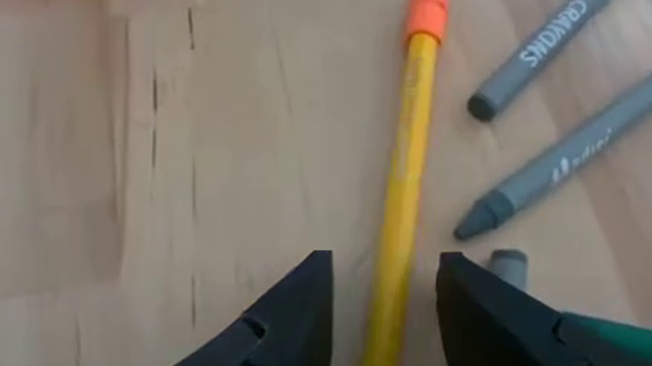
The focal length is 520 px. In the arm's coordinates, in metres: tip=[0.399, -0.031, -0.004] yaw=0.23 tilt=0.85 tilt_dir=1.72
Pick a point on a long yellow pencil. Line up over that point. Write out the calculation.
Long yellow pencil: pixel (395, 197)
Spot straight below the gripper: (392, 272)
Error right in the picture ≈ 0.001 m
Error up in the picture ≈ 0.017 m
Picture right, in the arm's axes = (cos(yaw), sin(yaw)) = (cos(0.23), sin(0.23)) = (0.974, 0.228)
Picture up, in the arm's axes = (-sin(yaw), cos(yaw)) = (-0.228, 0.974)
Move = error right × picture right + error up × picture up = 0.001 × (0.974, 0.228) + 0.017 × (-0.228, 0.974) = (-0.003, 0.017) m
Goal = tip + move = (0.399, -0.031) + (-0.003, 0.017) = (0.396, -0.014) m
Length of the move = √((-0.003)² + 0.017²) = 0.017 m
Lined up before moving (within 0.02 m)? 0.017 < 0.02, so yes
